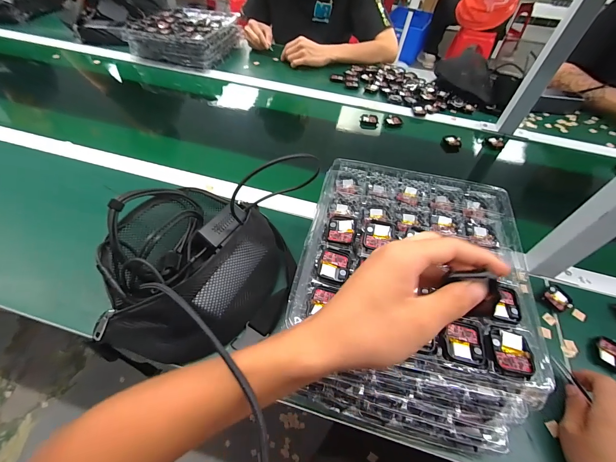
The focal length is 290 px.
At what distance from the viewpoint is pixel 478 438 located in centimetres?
31.8

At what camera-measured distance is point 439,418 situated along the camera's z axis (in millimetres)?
317

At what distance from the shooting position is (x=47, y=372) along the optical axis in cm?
96.7

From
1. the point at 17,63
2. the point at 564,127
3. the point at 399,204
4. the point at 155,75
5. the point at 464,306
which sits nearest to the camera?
the point at 464,306

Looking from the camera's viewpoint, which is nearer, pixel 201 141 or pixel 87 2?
pixel 87 2

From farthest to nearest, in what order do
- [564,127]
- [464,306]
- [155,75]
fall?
1. [155,75]
2. [564,127]
3. [464,306]

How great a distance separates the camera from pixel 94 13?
92.6cm

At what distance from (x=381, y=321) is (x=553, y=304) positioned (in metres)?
0.451

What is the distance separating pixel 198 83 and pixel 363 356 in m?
0.984

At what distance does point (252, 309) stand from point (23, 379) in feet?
3.523

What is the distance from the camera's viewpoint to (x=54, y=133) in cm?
172.5

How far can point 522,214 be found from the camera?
1.144 meters

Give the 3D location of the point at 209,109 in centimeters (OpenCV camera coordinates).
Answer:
(-58.2, -72.2, 171.0)

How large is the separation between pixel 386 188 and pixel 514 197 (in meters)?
1.099

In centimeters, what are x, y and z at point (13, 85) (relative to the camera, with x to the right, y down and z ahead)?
(-159.2, -78.7, 155.8)

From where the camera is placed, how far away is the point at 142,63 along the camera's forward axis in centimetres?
90.7

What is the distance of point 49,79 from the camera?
164.1 cm

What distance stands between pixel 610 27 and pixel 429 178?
97.1cm

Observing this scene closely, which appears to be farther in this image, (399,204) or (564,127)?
(564,127)

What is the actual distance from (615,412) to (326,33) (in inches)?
51.10

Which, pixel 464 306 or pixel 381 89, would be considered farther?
pixel 381 89

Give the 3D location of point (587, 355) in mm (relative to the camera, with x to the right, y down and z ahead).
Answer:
(409, 182, 423)

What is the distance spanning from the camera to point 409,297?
19.0 cm
